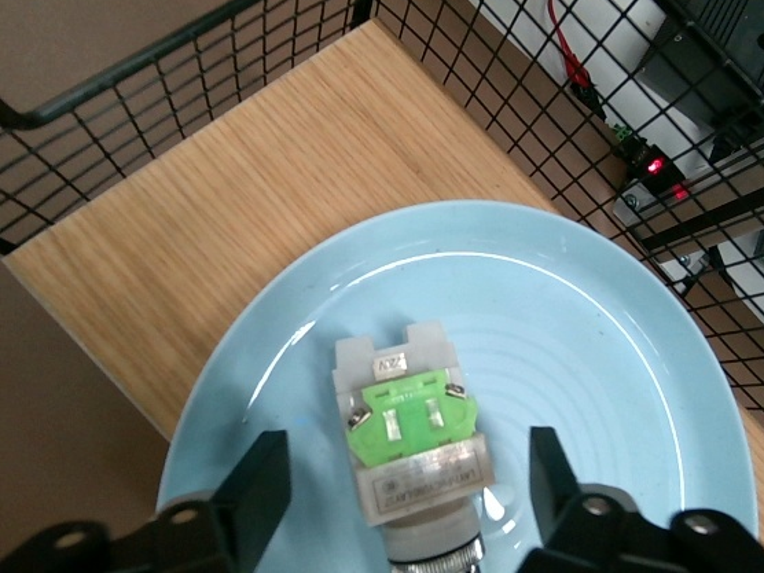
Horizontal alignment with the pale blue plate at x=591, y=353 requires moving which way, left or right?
right
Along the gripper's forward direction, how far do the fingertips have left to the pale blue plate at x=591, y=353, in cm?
3.1
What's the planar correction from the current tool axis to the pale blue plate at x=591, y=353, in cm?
right: 6.4, then up: 2.1
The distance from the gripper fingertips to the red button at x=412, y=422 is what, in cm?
2.5
